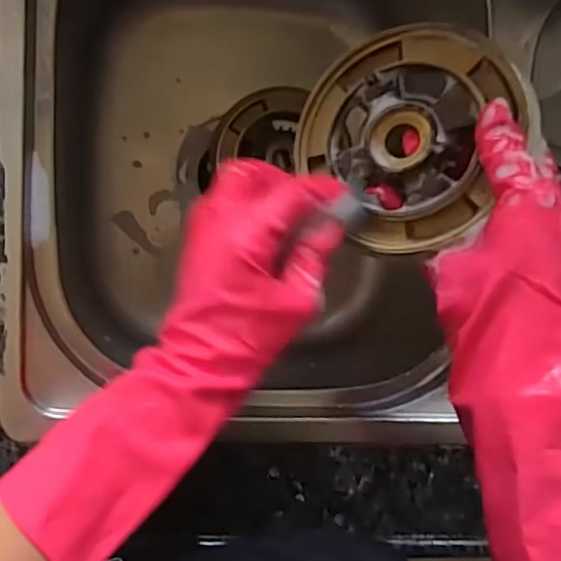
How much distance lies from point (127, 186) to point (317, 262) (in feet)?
0.95

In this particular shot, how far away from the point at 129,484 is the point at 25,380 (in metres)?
0.12

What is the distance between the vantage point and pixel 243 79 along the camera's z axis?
59.4 centimetres

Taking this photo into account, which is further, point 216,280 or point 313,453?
point 313,453

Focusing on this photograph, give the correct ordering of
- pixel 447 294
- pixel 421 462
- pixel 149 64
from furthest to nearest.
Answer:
pixel 149 64
pixel 421 462
pixel 447 294

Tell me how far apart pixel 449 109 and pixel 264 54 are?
0.919 ft

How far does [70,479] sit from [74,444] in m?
0.02

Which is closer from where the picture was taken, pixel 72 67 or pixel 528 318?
pixel 528 318

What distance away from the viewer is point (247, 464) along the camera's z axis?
0.40 metres

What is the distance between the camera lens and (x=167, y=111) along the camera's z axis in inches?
22.71

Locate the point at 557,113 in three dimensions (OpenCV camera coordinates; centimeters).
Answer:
(28.1, -17.2, 68.5)

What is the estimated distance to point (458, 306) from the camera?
33.2 cm

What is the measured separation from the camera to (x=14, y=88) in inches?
14.42

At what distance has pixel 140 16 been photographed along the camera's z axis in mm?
541

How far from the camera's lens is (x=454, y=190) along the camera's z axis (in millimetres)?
360

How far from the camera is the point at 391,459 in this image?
0.42 m

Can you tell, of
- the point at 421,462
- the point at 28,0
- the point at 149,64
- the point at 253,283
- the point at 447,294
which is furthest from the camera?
the point at 149,64

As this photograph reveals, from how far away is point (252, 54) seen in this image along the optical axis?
0.59m

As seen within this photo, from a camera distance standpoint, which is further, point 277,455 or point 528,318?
point 277,455

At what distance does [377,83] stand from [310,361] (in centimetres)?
23.0

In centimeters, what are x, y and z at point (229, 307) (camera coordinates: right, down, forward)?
(-2.7, 1.4, 30.8)

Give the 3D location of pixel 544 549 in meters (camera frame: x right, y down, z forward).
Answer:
(0.123, 0.129, 0.306)

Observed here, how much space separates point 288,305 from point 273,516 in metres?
0.17
